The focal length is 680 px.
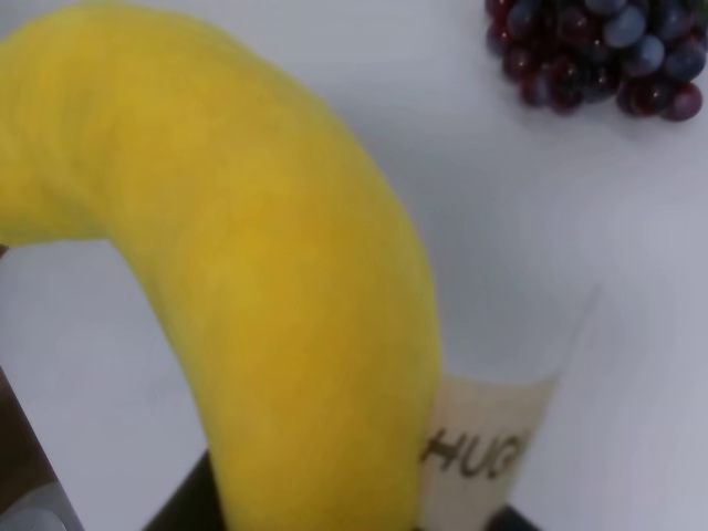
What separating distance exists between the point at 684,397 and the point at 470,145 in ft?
0.515

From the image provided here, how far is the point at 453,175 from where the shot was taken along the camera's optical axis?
349mm

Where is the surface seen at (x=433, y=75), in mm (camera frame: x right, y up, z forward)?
(40, 112, 374)

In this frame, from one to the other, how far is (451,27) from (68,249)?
0.834 ft

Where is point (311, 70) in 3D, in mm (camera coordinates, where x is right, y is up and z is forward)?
(-29, 122, 398)

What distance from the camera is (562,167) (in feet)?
1.097

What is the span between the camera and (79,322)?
1.244 feet

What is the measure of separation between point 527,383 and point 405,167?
5.09 inches

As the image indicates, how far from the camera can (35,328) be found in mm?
386

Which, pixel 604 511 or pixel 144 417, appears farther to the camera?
pixel 144 417

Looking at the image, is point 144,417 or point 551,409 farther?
point 144,417

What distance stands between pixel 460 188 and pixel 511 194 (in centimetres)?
2.6

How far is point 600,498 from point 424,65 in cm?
23.8

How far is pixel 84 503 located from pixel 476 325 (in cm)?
21.1

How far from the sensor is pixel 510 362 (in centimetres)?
30.7

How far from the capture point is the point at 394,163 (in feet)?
1.182

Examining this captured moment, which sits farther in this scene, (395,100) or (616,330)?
(395,100)

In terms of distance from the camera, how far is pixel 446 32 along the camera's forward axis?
0.381m

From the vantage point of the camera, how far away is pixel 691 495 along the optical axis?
10.61 inches

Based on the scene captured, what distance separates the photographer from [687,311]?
0.295 metres

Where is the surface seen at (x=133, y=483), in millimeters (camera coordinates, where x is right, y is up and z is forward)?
(-111, -100, 336)
